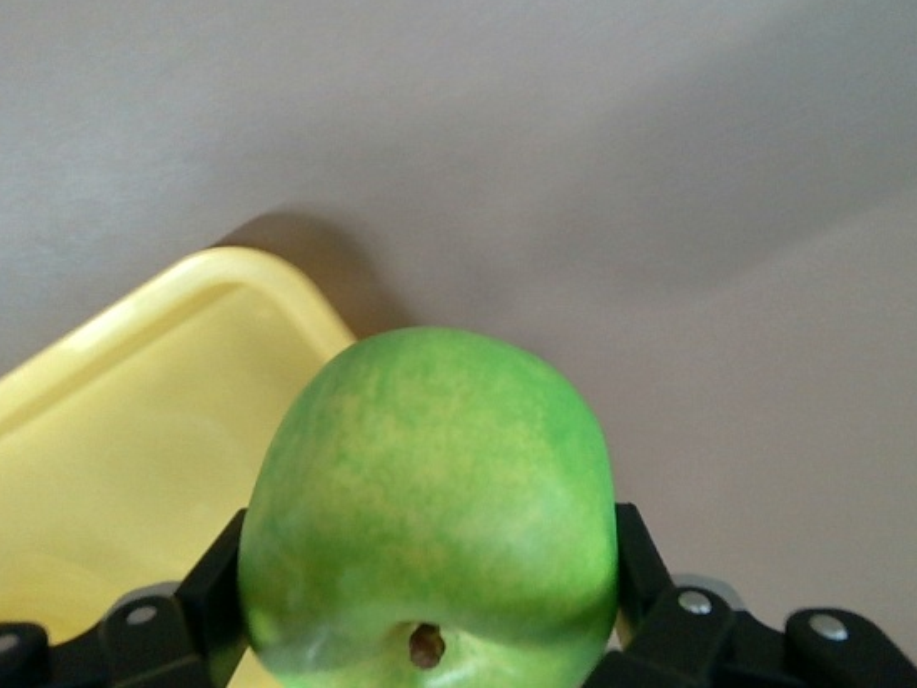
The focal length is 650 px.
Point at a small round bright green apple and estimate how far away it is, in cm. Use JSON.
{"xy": [430, 533], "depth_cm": 10.5}
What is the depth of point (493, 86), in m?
0.250
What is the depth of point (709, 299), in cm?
28.5
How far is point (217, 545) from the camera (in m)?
0.132
